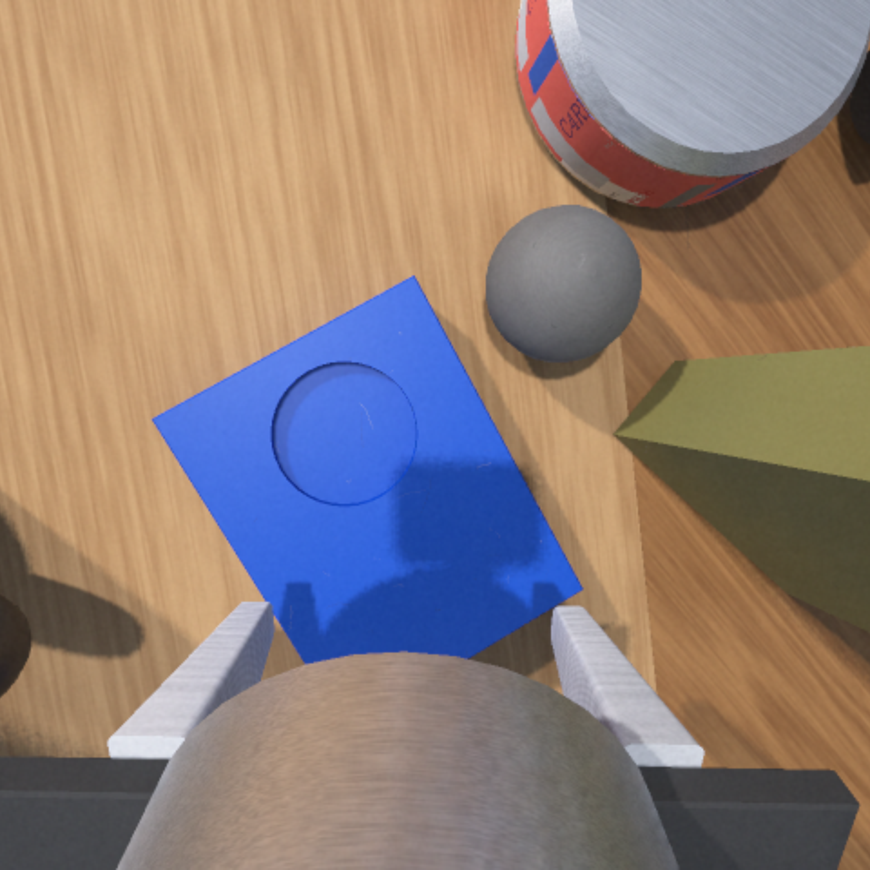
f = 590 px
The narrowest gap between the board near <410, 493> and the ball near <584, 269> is 1.3 cm.
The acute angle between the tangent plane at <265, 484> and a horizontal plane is 0°.
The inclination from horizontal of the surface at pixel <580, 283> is 10°.
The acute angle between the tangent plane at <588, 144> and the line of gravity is 0°.
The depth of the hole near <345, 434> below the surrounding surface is 0.4 cm.
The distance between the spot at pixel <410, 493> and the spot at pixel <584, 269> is 7.0 cm.
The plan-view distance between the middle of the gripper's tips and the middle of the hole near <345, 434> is 3.8 cm.
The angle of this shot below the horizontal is 81°.
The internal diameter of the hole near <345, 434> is 3.8 cm.
